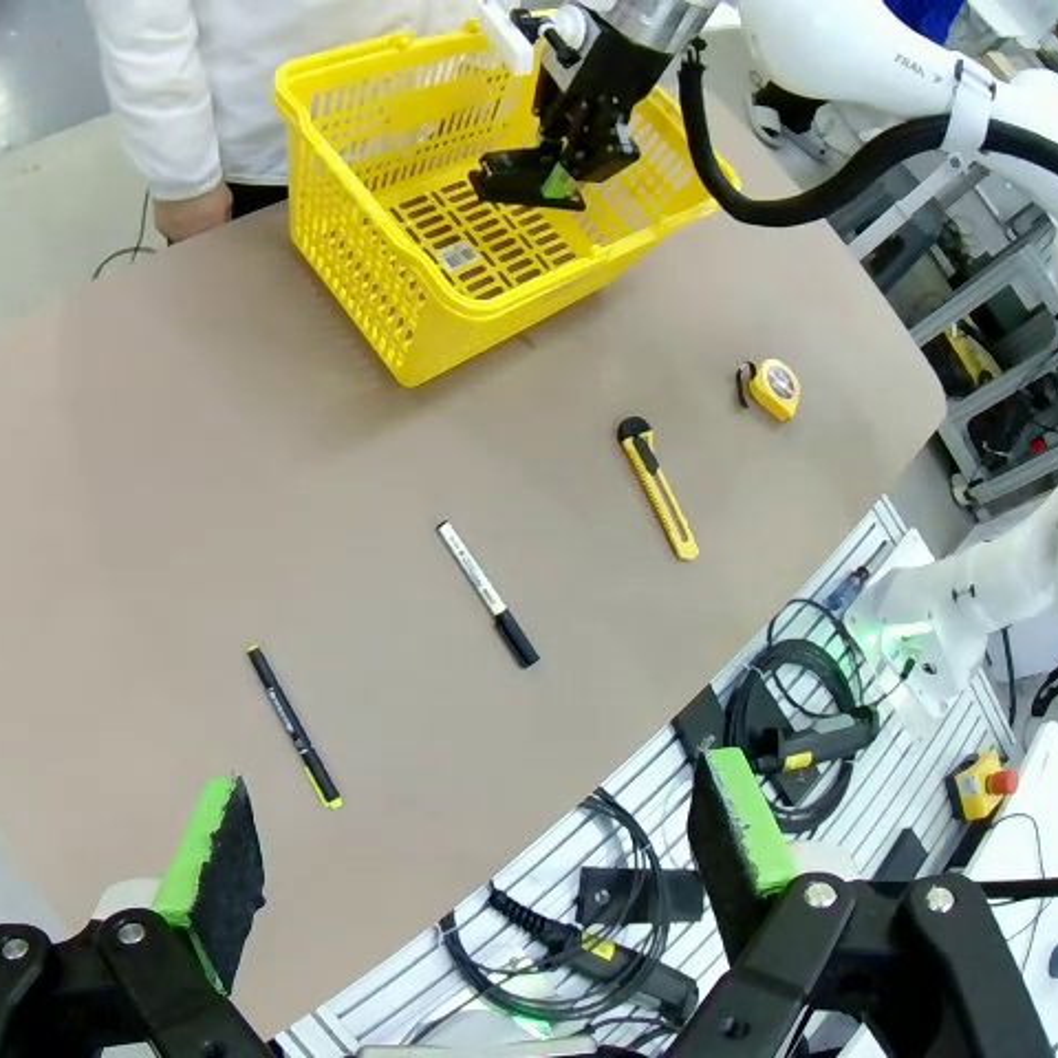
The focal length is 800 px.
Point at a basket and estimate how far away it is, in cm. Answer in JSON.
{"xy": [508, 258], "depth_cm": 75.3}
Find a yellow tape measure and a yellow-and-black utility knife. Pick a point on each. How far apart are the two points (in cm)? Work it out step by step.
Yellow tape measure: pixel (765, 384), depth ≈ 78.7 cm
Yellow-and-black utility knife: pixel (633, 435), depth ≈ 72.6 cm
Difference across the image ≈ 18.3 cm
Depth difference = 78.7 - 72.6 = 6.1 cm
Distance = √(difference across the image² + depth difference²) = √(18.3² + 6.1²) = 19.3 cm
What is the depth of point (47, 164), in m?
1.676
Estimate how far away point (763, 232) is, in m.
0.903
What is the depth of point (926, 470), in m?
2.168
